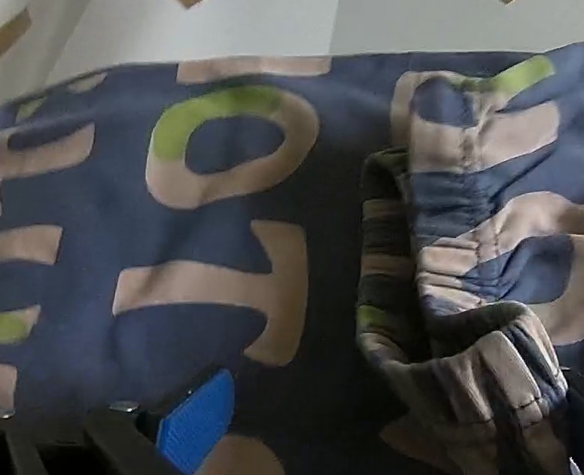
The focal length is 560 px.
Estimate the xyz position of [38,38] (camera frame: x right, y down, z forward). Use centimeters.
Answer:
(-17.5, -13.1, 33.4)

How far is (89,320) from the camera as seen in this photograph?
19.7cm

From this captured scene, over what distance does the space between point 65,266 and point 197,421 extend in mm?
119

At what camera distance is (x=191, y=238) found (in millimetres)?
210

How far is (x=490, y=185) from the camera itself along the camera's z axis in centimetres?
16.6

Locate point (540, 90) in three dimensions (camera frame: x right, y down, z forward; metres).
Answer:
(0.089, -0.054, 0.186)

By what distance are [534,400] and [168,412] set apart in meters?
0.079

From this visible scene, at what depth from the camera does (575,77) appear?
0.189 metres

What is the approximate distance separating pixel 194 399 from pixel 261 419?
5.3 centimetres

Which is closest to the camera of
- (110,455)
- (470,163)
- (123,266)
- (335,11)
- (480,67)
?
(110,455)

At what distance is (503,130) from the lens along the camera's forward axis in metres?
0.176

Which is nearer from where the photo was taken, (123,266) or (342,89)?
(123,266)

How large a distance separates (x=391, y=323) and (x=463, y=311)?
22 mm

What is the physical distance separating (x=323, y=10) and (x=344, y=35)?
25mm

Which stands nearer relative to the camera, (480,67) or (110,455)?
(110,455)

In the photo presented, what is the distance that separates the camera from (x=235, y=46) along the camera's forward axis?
267 millimetres

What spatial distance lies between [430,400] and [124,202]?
5.86 inches

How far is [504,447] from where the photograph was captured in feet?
0.383

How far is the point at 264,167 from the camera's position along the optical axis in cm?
22.1

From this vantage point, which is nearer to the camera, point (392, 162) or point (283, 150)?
point (392, 162)

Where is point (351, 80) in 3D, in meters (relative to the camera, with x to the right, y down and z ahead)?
(0.024, -0.068, 0.236)

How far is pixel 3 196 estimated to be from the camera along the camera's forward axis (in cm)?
24.7

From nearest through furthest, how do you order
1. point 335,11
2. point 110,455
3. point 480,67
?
point 110,455
point 480,67
point 335,11
